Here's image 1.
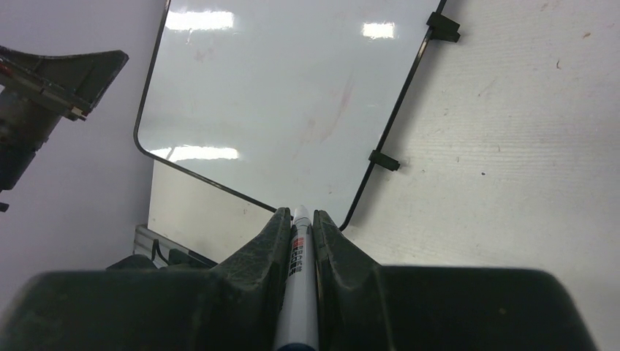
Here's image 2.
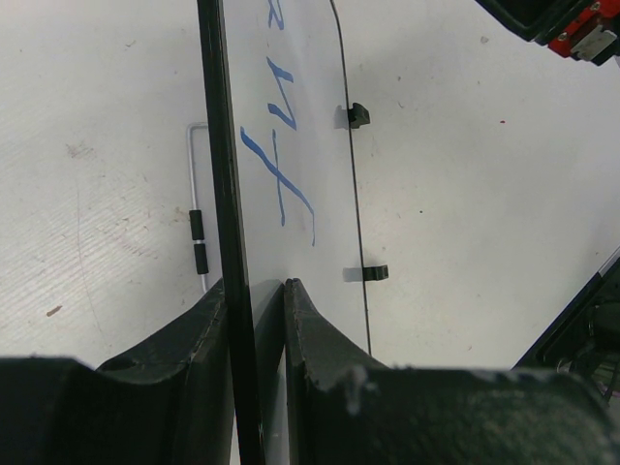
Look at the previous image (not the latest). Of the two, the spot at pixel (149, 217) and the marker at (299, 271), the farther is the spot at pixel (149, 217).
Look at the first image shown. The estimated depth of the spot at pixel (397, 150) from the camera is 37.4 cm.
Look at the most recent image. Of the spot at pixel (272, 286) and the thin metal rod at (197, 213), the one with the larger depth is the thin metal rod at (197, 213).
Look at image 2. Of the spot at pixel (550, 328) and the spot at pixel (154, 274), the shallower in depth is the spot at pixel (154, 274).
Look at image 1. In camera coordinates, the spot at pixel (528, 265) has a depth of 28.6 cm.
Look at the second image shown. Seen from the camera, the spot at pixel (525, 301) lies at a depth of 50.4 cm.
